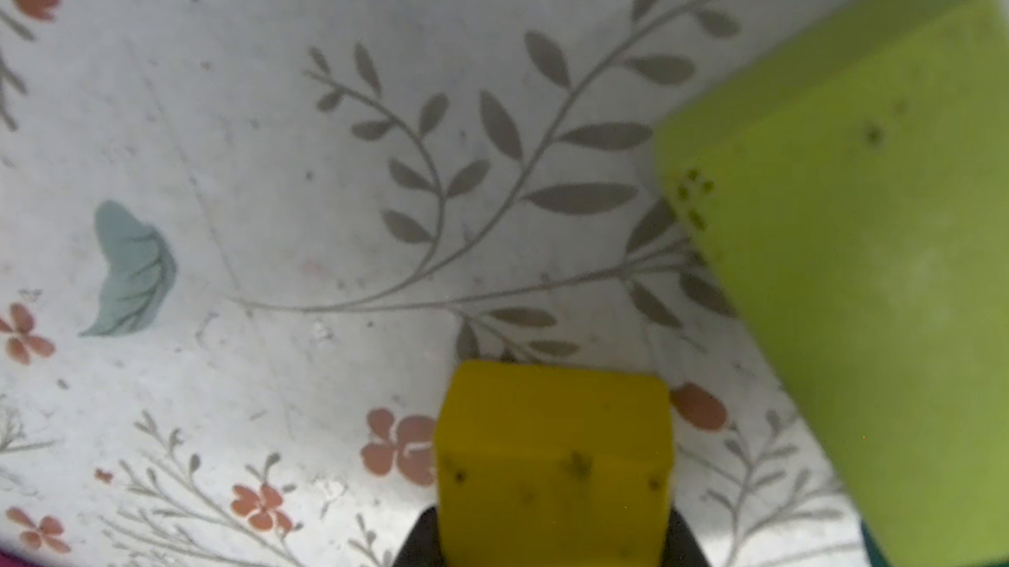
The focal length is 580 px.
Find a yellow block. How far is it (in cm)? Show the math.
Position in the image: (552, 442)
Endpoints: (442, 544), (659, 560)
Size in pixels = √((659 - 442)² + (560 - 544)²) = 218 px
True size ≈ 3.0 cm
Distance from the camera = focal length × true size / size in pixels = 580 × 3.0 / 218 = 8.0 cm
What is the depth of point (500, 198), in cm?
7.3
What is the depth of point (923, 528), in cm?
6.6
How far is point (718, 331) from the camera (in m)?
0.08
